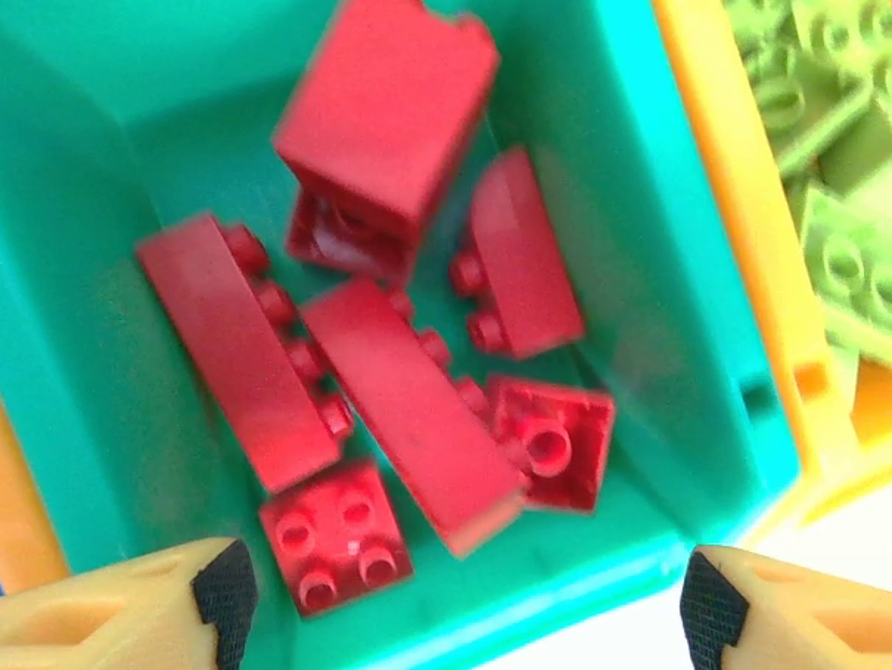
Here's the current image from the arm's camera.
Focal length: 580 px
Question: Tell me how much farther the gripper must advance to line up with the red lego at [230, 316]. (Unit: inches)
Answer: 2.2 inches along the approach axis.

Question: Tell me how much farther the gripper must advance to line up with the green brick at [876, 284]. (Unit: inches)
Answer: 3.0 inches along the approach axis.

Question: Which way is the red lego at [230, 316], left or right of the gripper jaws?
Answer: Pretty sure it's left.

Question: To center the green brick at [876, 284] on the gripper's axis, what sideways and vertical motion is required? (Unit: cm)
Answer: To line the gripper up with the green brick at [876, 284] in its own frame, it should move 10.8 centimetres right and 2.3 centimetres up.

